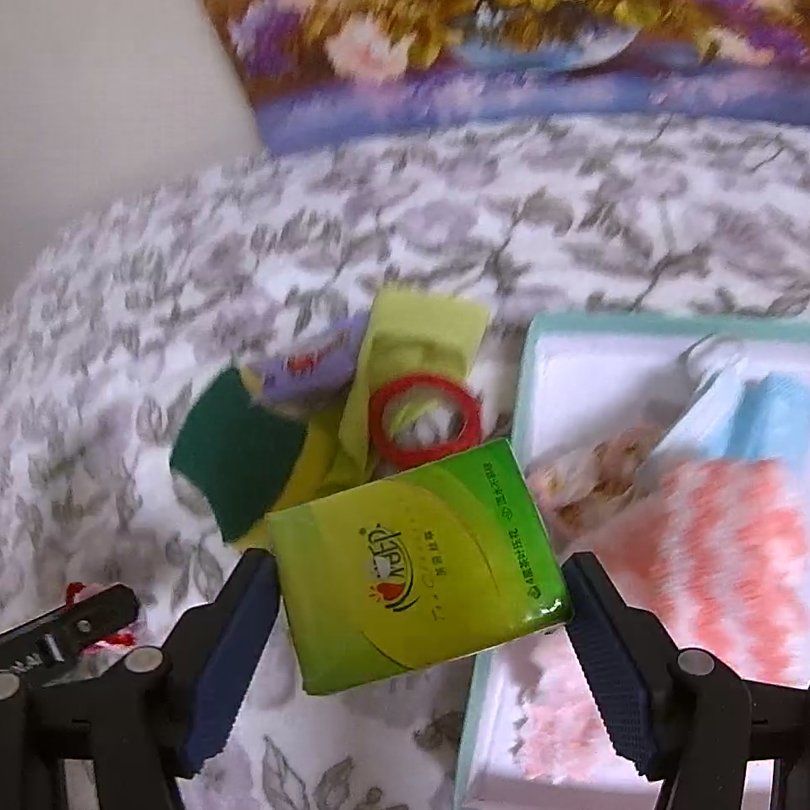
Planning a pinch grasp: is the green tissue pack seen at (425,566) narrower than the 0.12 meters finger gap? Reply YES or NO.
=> YES
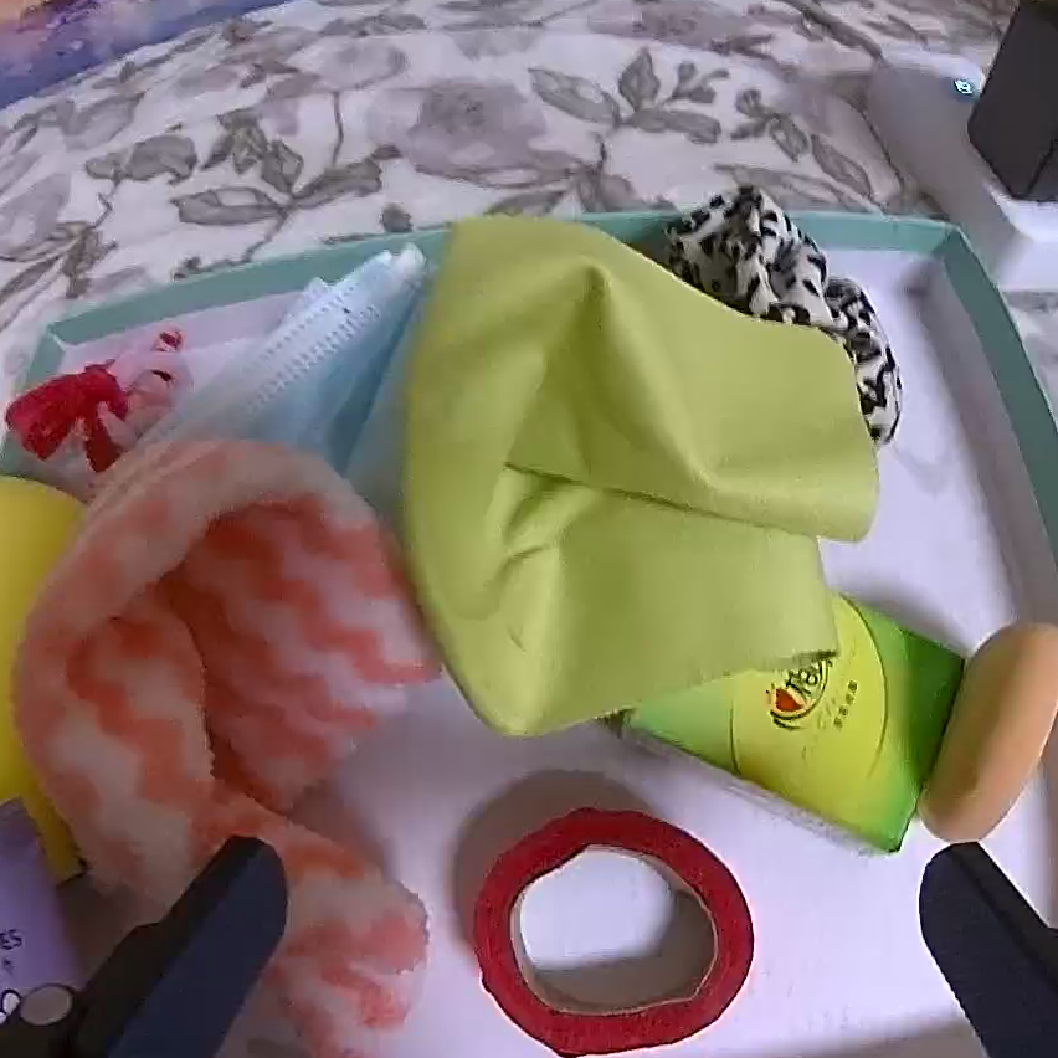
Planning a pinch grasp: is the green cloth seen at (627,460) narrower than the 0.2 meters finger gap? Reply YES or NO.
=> YES
